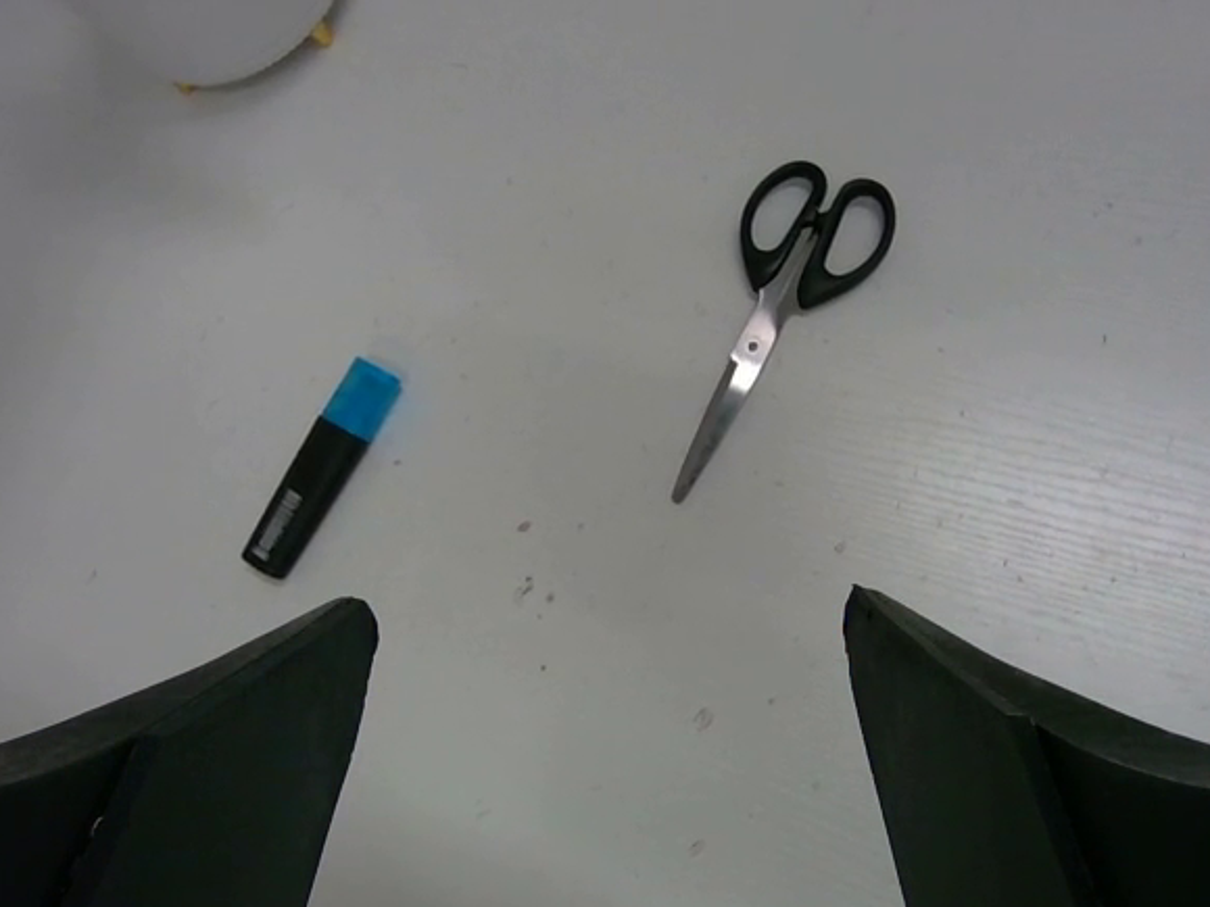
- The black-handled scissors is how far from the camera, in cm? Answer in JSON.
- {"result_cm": 34.6}
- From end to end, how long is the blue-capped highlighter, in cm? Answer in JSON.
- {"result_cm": 10.4}
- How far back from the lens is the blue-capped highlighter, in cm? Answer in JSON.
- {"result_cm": 36.6}
